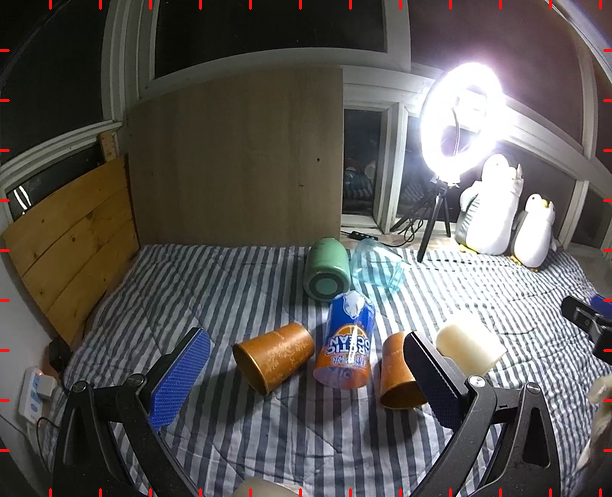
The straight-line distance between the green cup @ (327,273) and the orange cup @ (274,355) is 0.165 m.
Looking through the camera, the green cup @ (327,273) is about 0.369 m away.
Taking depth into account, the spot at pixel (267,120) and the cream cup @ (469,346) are 0.529 m apart.
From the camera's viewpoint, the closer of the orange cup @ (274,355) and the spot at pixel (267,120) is the orange cup @ (274,355).
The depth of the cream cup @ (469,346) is 0.240 m.
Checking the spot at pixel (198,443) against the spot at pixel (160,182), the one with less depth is the spot at pixel (198,443).
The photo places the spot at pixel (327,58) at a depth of 0.366 m.
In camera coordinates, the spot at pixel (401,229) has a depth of 0.610 m.
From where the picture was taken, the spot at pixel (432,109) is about 0.280 m away.
